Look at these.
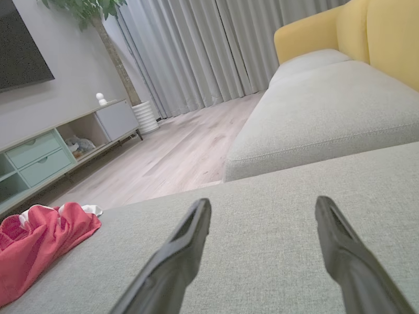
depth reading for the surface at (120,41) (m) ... 3.93
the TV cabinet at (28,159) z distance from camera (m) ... 2.15
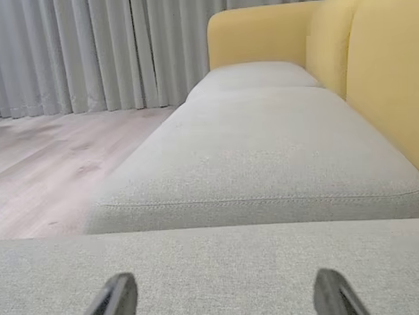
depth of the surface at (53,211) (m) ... 1.64
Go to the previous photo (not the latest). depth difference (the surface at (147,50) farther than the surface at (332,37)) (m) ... 1.58
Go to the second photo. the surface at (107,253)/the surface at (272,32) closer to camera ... surface at (107,253)
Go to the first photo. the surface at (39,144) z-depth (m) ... 2.23
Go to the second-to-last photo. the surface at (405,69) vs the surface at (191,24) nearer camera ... surface at (405,69)
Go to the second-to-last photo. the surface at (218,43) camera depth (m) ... 3.65
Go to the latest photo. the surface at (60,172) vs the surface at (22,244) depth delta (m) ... 1.69
